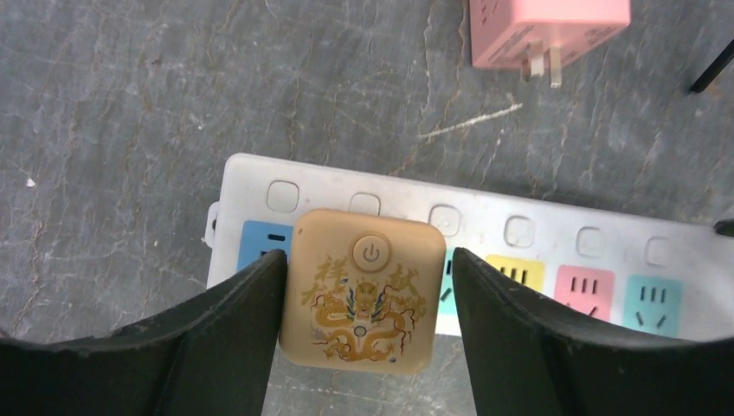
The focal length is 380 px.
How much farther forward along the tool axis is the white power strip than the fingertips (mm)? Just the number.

26

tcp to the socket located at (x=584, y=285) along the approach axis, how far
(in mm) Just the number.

16

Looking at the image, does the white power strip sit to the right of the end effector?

yep

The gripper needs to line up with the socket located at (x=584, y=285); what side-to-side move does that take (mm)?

right: 118

